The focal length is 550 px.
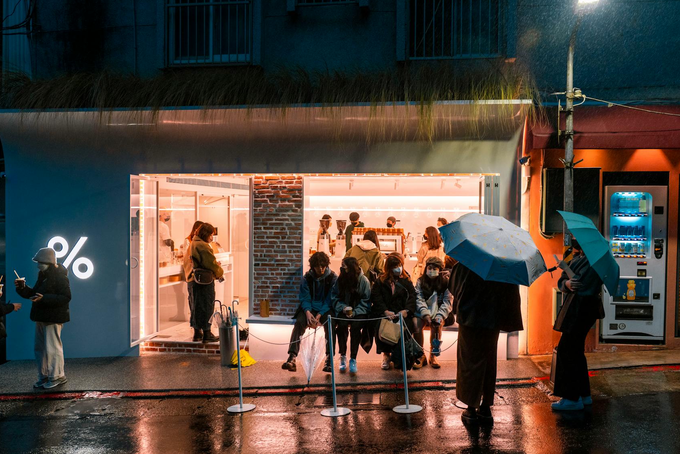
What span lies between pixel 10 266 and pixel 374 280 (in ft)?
21.1

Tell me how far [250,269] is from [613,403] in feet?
19.4

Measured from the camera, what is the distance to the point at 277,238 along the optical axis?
9566 millimetres

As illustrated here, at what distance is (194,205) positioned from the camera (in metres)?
11.7

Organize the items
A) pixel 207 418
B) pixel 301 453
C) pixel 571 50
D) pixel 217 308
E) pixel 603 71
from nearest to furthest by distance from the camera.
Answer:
1. pixel 301 453
2. pixel 207 418
3. pixel 571 50
4. pixel 603 71
5. pixel 217 308

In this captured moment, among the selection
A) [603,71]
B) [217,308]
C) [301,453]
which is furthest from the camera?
[217,308]

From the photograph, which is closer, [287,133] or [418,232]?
[287,133]

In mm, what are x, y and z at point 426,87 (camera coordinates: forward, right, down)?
(8759, 1373, -2210)

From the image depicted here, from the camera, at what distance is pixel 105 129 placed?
9629 mm

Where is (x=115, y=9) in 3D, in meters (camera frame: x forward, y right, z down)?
(10.81, -4.38, -4.22)

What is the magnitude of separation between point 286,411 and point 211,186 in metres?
6.07

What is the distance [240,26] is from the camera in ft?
35.1

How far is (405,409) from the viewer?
21.7ft

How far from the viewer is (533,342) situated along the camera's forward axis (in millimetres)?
8952

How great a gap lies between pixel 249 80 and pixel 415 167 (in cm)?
314

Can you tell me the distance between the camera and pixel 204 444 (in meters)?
5.73

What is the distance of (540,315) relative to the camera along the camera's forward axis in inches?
352

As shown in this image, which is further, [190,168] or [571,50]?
[190,168]

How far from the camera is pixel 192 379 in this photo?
8.19m

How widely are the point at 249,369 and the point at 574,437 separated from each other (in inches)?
191

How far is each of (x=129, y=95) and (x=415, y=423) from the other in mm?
7105

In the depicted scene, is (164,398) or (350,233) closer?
(164,398)

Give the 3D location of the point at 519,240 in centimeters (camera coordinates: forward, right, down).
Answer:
(620, 202, 15)
